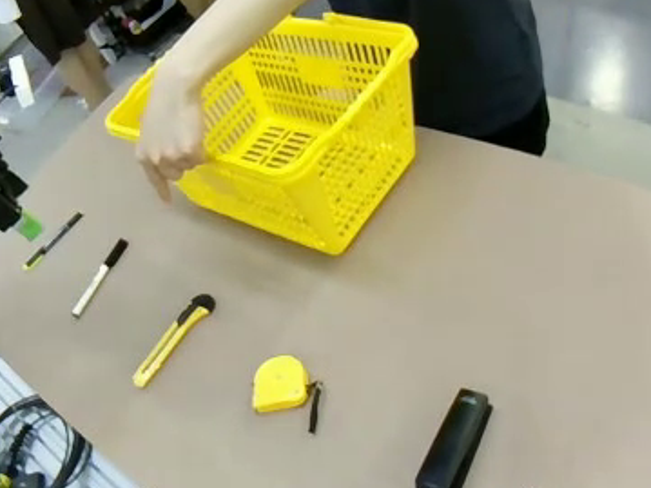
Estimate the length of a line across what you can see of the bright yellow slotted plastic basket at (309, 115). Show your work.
Actual span: about 28.4 cm
Edges: (279, 234), (337, 15)
Apparent span = sqrt((337 - 279)^2 + (234 - 15)^2) = 227 px
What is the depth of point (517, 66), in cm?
91.5
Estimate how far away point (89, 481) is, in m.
0.921
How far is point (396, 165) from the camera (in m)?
0.799
